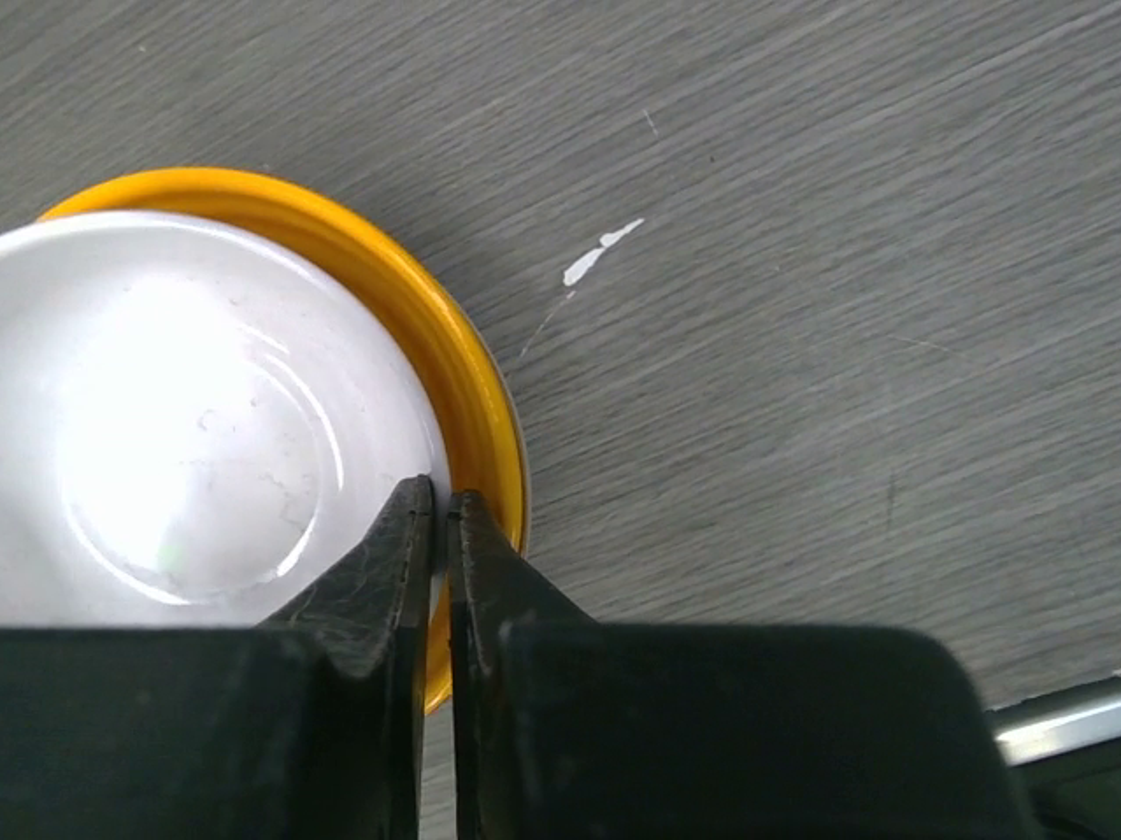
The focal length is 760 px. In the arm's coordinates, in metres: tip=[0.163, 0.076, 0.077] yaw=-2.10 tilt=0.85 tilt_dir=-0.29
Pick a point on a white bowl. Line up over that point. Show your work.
White bowl: pixel (113, 420)
Spot straight below the gripper: (510, 466)
Gap right in the picture ≈ -0.076 m
Gap up in the picture ≈ 0.015 m
Picture right, in the arm's axes = (cos(yaw), sin(yaw)) = (cos(-2.10), sin(-2.10)) = (-0.505, -0.863)
Picture up, in the arm's axes = (-sin(yaw), cos(yaw)) = (0.863, -0.505)
Move = gap right × picture right + gap up × picture up = -0.076 × (-0.505, -0.863) + 0.015 × (0.863, -0.505) = (0.051, 0.058) m
New position = tip + move = (0.163, 0.076) + (0.051, 0.058) = (0.214, 0.134) m
Length of the move = √(0.051² + 0.058²) = 0.077 m
Lined up already (within 0.02 m)? 0.077 ≥ 0.02, so no
